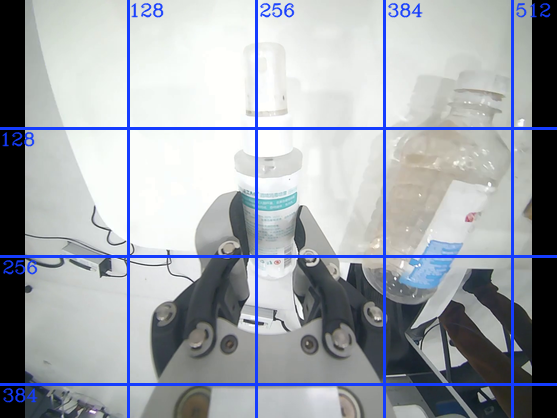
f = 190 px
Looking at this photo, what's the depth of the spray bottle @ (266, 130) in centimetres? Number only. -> 9.1
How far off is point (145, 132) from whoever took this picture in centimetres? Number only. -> 16.3
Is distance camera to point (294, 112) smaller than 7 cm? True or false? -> false
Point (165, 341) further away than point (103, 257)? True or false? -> false
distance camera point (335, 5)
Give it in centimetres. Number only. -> 11.5
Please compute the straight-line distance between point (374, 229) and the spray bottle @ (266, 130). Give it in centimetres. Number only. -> 16.7
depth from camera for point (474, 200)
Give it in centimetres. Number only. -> 11.1
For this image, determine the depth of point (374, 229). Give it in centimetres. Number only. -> 20.1
